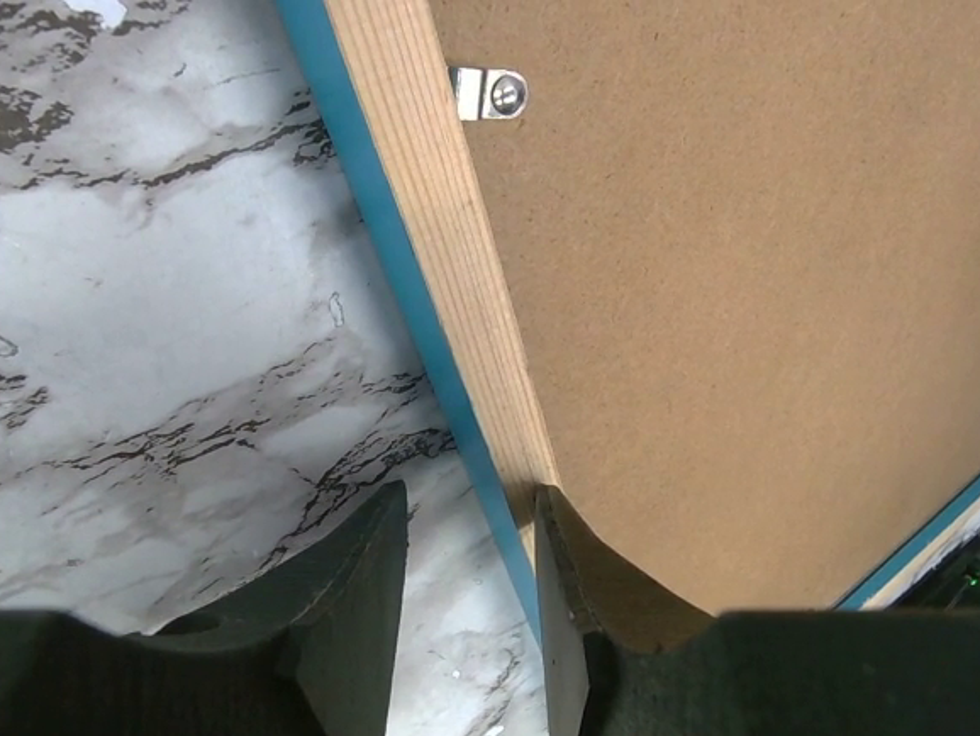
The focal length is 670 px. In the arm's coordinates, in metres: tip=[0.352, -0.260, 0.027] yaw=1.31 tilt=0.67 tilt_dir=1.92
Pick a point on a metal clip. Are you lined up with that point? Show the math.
Metal clip: at (487, 92)
Going straight down, the gripper lands at: (442, 473)
Error right in the picture ~ 0.005 m
Error up in the picture ~ 0.083 m
Picture right, in the arm's axes = (cos(yaw), sin(yaw)) = (cos(1.31), sin(1.31)) = (0.258, 0.966)
Picture up, in the arm's axes = (-sin(yaw), cos(yaw)) = (-0.966, 0.258)
Move = error right * picture right + error up * picture up = 0.005 * (0.258, 0.966) + 0.083 * (-0.966, 0.258) = (-0.079, 0.026) m
Target = tip + move = (0.352, -0.260) + (-0.079, 0.026) = (0.273, -0.234) m
Distance to move = sqrt((-0.079)**2 + 0.026**2) = 0.083 m
Lined up (within 0.02 m)? 0.083 >= 0.02, so no
